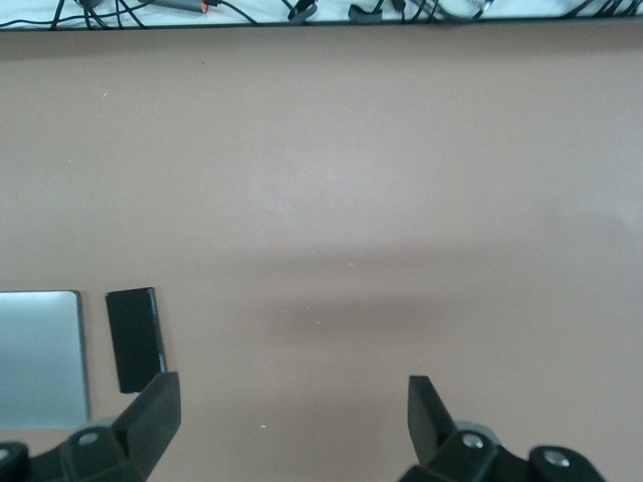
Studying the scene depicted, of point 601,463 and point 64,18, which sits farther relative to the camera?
point 601,463

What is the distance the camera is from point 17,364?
0.585 meters

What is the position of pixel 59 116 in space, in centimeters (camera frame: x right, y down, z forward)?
(-38.8, -18.5, 56.5)

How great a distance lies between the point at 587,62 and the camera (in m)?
0.547

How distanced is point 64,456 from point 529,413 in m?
0.648

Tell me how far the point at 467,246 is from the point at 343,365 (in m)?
0.255

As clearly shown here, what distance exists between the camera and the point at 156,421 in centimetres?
12.8

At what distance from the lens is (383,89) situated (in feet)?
1.818

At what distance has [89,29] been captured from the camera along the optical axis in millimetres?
554

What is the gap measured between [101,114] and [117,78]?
5.7cm

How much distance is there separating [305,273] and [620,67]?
1.756 ft

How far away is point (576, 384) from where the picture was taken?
580 millimetres

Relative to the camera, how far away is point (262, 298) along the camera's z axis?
57.9 centimetres

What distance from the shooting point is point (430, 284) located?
57.4 centimetres

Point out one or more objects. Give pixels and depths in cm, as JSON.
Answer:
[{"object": "phone", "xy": [134, 339], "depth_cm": 57.9}]

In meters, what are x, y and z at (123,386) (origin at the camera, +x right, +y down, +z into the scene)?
(-0.305, 0.218, 0.585)
